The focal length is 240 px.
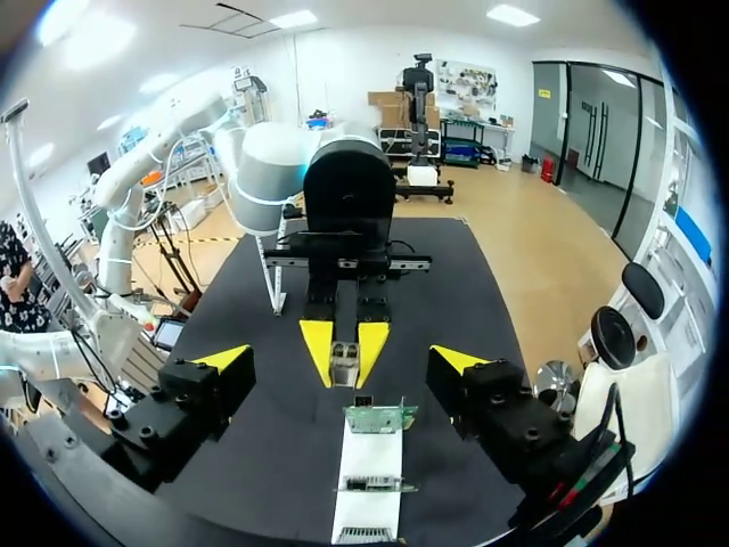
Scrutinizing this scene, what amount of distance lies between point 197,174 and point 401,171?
157.90 inches

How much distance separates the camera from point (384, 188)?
6.61 inches

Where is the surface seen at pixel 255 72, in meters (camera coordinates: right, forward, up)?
(-1.490, 2.676, 3.081)

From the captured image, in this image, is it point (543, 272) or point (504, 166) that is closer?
point (543, 272)

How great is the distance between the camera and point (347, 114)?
10.417 ft

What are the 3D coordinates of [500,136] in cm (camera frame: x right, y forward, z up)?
(263.3, 312.7, 226.3)

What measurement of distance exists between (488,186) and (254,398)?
3.260 metres

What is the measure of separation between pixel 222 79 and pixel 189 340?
4.296 m

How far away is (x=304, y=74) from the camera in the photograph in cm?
275.0

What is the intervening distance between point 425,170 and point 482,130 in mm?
2193

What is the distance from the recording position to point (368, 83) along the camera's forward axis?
2.843 metres

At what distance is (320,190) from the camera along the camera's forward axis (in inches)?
6.69

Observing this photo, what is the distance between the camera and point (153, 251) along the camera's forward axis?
2275mm

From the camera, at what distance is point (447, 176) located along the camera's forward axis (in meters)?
2.911

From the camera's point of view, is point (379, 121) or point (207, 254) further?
point (379, 121)

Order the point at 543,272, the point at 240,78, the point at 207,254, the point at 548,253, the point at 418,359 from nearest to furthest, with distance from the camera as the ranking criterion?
the point at 418,359
the point at 543,272
the point at 548,253
the point at 207,254
the point at 240,78

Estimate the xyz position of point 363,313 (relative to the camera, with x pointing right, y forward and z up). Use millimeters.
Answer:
(10, 171, -35)

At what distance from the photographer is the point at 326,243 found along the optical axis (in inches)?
7.47

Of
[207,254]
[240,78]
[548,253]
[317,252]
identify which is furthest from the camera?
[240,78]

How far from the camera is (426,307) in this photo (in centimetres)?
43.4

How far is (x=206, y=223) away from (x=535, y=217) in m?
3.862

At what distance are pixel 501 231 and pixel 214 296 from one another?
2218mm

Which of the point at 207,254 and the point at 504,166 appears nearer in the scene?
the point at 207,254
